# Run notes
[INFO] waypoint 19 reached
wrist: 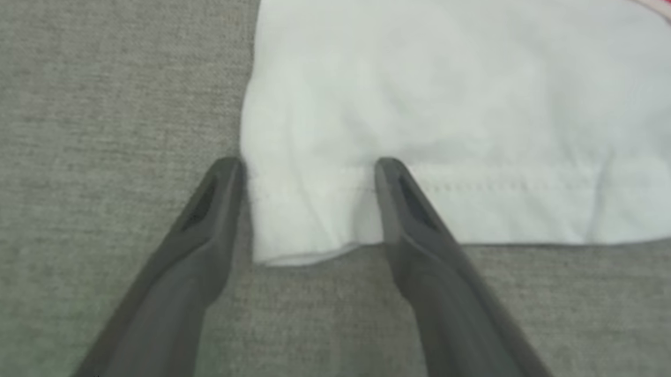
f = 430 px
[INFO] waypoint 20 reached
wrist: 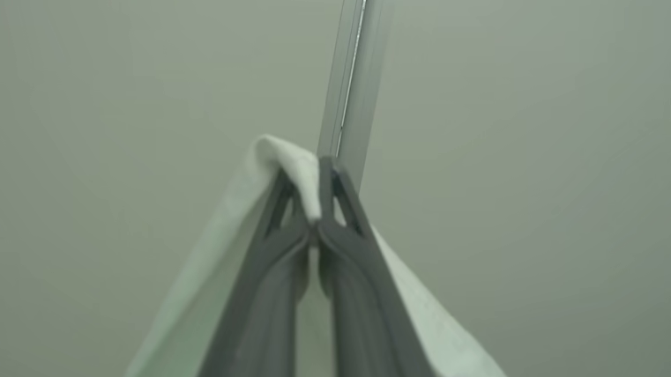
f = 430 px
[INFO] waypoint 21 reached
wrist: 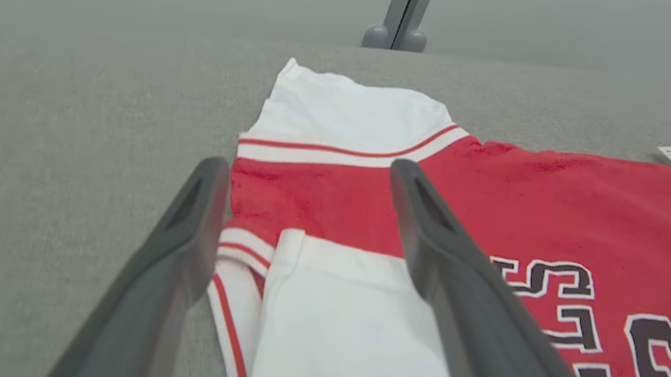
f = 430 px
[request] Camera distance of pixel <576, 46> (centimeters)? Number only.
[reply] 79
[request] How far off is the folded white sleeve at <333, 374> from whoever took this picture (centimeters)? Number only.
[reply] 19
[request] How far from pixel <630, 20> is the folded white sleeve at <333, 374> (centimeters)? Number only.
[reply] 87
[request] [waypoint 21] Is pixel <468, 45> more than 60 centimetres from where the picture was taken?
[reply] Yes
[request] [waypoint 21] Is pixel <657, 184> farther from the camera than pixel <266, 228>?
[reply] Yes
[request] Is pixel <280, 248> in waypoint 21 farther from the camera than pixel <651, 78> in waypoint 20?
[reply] No
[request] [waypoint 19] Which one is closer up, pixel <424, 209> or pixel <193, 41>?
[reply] pixel <424, 209>
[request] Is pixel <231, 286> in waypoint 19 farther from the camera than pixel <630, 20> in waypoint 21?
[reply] No
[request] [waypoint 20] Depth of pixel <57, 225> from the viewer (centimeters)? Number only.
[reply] 47
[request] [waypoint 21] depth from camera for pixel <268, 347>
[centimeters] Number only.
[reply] 20
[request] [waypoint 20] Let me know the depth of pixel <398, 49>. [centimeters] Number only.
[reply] 55
